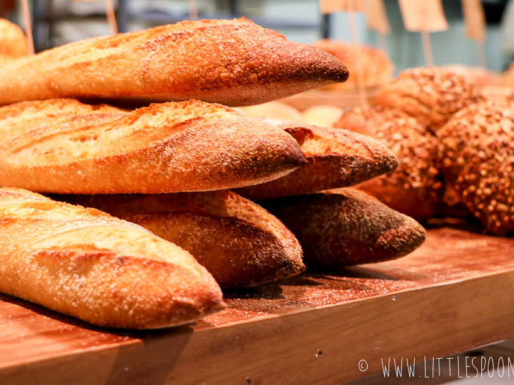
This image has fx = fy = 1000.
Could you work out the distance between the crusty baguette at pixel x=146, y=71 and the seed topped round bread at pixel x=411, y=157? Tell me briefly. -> Close to 0.281 meters.
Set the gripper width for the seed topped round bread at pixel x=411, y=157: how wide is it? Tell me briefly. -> Close to 0.105 meters.
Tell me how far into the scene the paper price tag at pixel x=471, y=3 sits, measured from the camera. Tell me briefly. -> About 1.303 meters from the camera.
